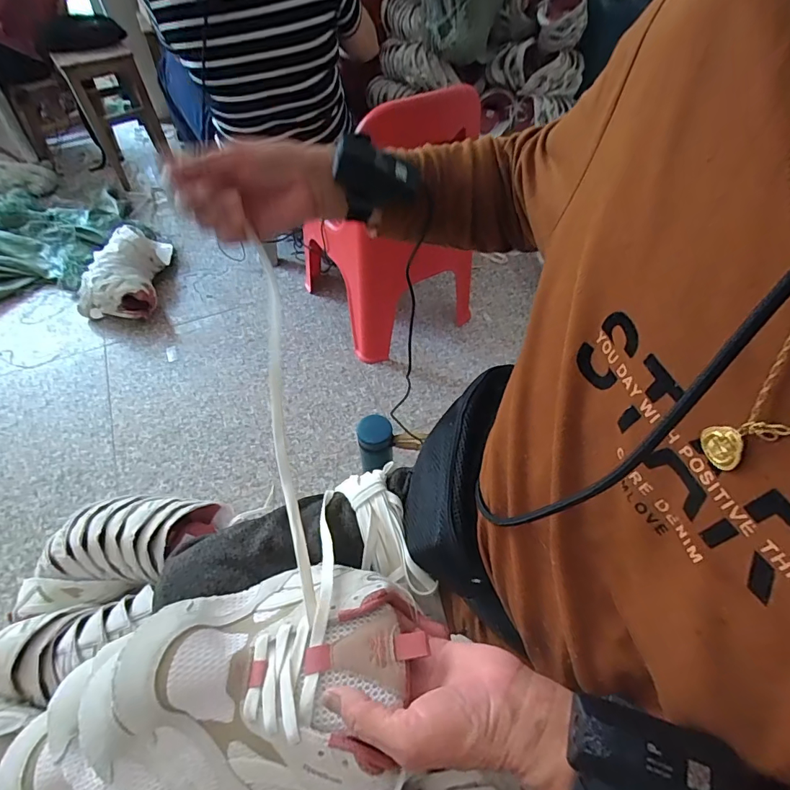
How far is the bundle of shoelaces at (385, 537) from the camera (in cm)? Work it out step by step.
Opposite edges: (374, 469), (420, 595)
Physical span: about 14.0 cm
Apparent span = sqrt((420 - 374)^2 + (595 - 469)^2) = 134 px
Focal length: about 440 px
Depth = focal length * physical span / apparent span = 440 * 14.0 / 134 = 46.0 cm
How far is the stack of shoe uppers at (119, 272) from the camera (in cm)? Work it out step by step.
Opposite edges: (128, 225), (97, 320)
Physical span: about 29.7 cm
Apparent span = sqrt((128 - 97)^2 + (320 - 225)^2) = 100 px
Depth = focal length * physical span / apparent span = 440 * 29.7 / 100 = 130.7 cm
